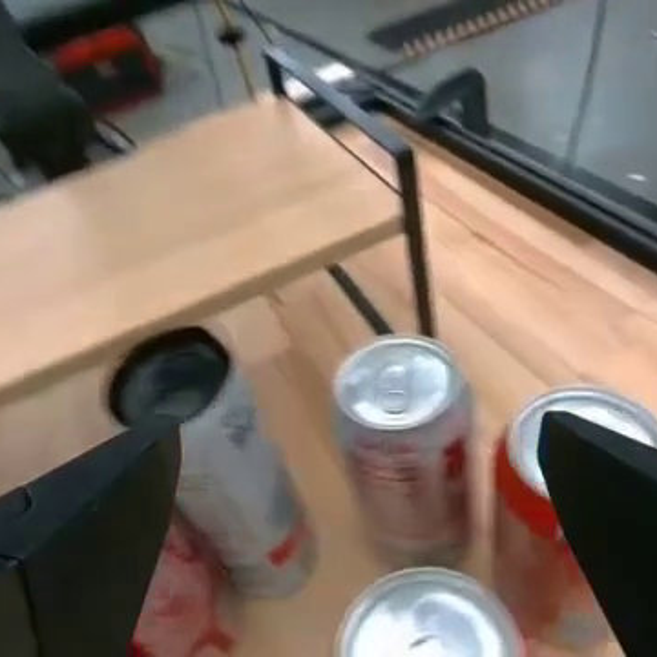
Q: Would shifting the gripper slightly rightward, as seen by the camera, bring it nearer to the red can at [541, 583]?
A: yes
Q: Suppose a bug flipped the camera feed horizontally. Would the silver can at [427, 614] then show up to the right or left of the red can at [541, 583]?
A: right
